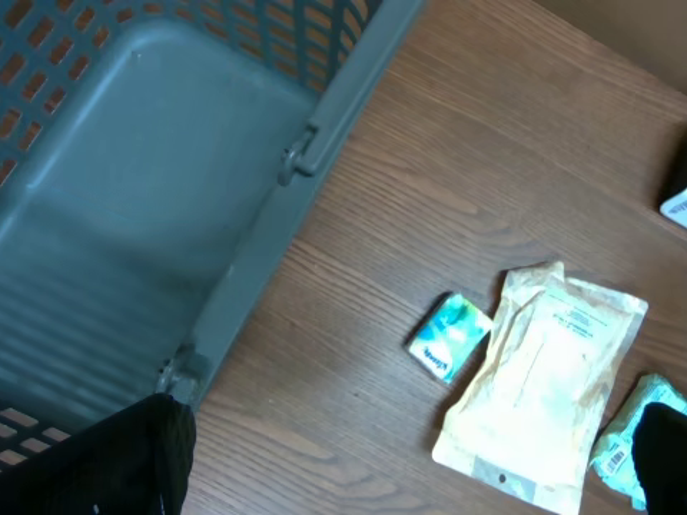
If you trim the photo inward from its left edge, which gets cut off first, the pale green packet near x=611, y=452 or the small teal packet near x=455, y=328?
The small teal packet
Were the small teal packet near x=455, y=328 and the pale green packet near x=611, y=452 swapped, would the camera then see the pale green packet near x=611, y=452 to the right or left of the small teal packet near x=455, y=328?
Left
